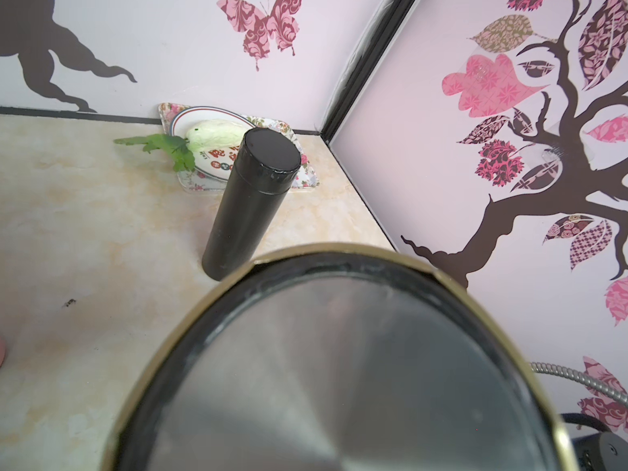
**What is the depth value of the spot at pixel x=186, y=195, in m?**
0.466 meters

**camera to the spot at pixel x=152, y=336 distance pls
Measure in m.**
0.341 meters

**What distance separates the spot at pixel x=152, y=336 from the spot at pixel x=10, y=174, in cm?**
26.5 centimeters

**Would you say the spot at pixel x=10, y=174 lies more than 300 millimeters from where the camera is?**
Yes

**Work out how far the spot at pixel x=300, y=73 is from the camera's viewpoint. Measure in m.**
0.653 meters

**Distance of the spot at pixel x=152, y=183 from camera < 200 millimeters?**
No

